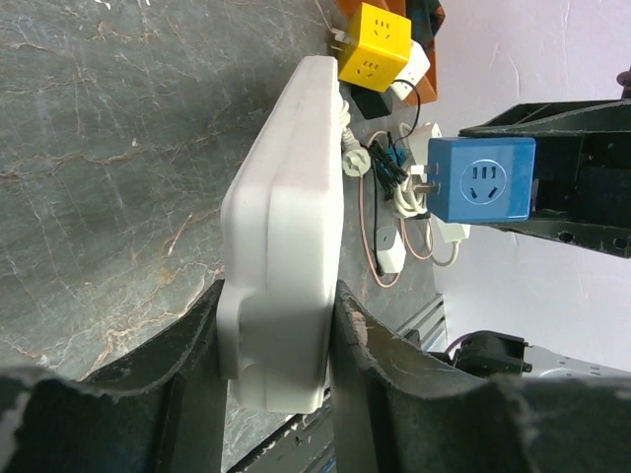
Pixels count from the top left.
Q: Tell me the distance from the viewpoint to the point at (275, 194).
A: The depth is 0.104 m.
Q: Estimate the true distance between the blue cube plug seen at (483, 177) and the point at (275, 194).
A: Close to 0.239 m.
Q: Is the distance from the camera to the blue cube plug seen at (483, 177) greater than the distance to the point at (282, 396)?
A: yes
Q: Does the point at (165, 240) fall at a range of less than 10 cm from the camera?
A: no
